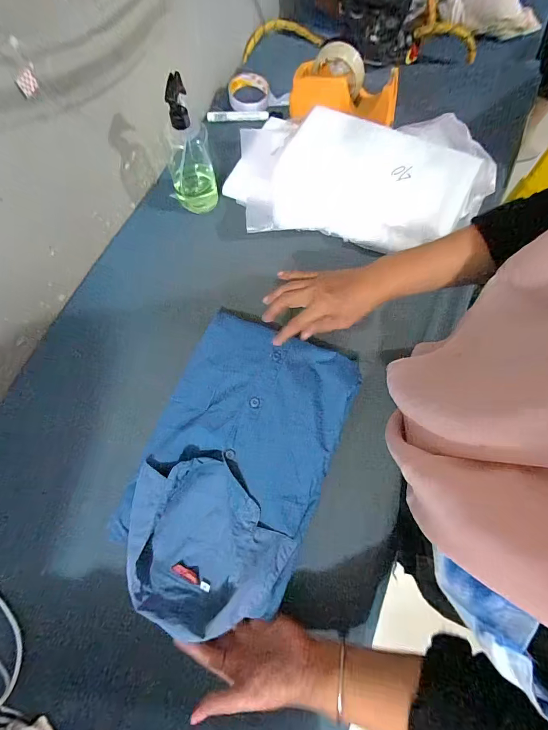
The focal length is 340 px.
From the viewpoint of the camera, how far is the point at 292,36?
31.19 inches

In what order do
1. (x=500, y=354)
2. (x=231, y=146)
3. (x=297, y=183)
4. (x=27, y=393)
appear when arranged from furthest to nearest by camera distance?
(x=231, y=146) > (x=297, y=183) > (x=27, y=393) > (x=500, y=354)

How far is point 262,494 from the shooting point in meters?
0.416

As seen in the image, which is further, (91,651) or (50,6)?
(91,651)

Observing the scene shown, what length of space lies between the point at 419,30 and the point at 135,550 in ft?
3.440

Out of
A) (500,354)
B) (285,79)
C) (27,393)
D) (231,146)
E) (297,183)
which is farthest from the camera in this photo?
(285,79)

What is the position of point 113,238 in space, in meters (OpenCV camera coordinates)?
(-0.274, -0.217, 0.585)

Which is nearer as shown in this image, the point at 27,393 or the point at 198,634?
the point at 198,634

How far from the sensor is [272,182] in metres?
0.587

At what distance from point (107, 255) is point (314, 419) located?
0.437 metres

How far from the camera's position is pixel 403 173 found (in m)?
0.570

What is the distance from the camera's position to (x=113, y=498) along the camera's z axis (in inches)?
20.19

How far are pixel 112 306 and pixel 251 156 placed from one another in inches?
14.98

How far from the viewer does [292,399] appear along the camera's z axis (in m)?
0.459

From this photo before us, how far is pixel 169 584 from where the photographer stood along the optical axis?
15.96 inches

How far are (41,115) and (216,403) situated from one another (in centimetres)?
40.9

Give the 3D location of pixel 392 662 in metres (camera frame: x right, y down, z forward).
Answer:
(0.114, 0.286, 0.330)

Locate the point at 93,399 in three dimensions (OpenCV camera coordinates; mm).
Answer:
(-288, 54, 548)

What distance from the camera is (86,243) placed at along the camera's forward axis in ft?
1.783

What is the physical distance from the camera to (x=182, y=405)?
0.464 meters

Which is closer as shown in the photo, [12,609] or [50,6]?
[50,6]

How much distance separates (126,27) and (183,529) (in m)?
0.670

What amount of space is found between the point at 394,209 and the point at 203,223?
0.328 meters
